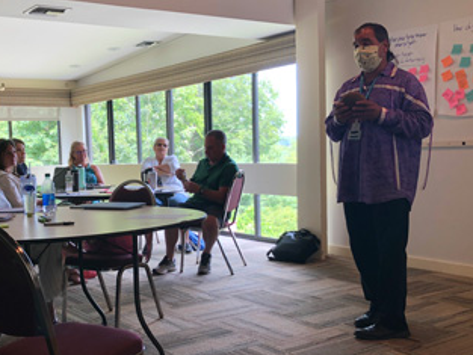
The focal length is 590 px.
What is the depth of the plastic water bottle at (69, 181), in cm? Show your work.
Edge pixels: (69, 169), (69, 193)
True size ≈ 22.2 cm
Size in the image = 193 − 169 = 24 px
Depth = focal length × true size ÷ size in the image = 590 × 22.2 ÷ 24 = 545.8 cm
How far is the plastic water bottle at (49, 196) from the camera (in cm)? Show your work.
Edge pixels: (49, 173), (49, 220)
True size ≈ 24.2 cm
Size in the image = 220 − 173 = 47 px
Depth = focal length × true size ÷ size in the image = 590 × 24.2 ÷ 47 = 303.8 cm
